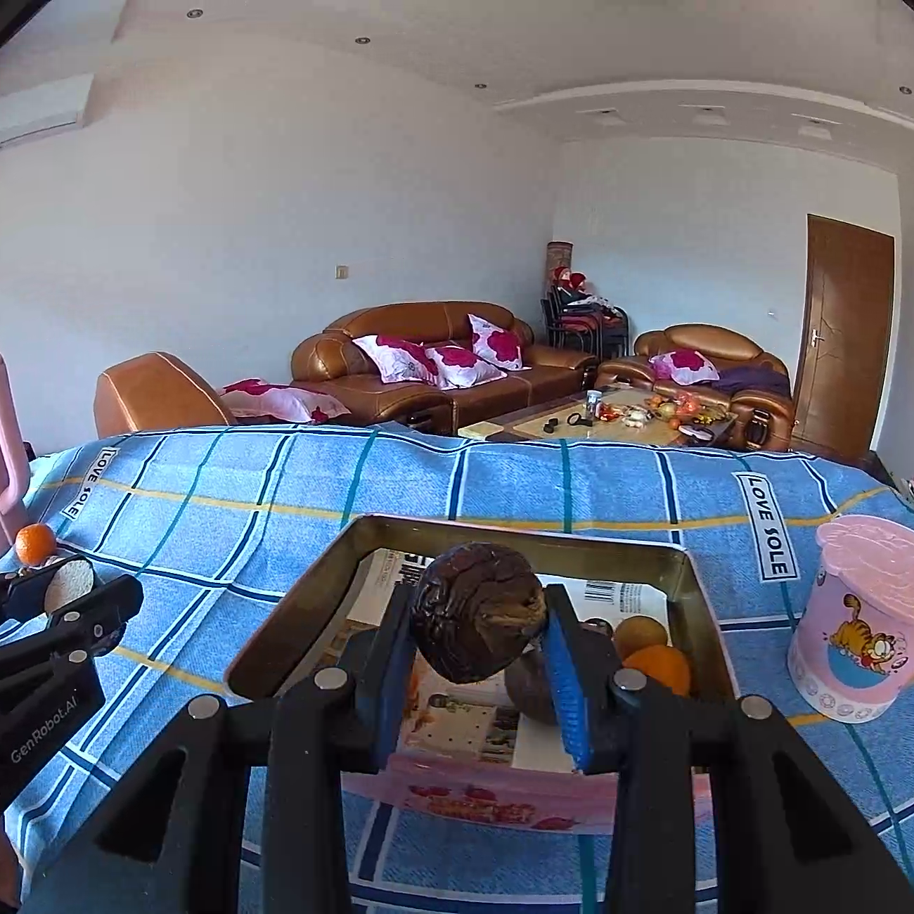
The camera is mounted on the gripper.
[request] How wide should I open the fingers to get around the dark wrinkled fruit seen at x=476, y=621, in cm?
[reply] 3.7 centimeters
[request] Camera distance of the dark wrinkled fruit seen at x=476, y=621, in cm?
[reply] 10.2 centimeters
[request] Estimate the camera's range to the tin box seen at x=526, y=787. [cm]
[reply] 11.2 centimeters
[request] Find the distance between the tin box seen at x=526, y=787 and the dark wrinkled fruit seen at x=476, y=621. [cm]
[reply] 6.5 centimeters
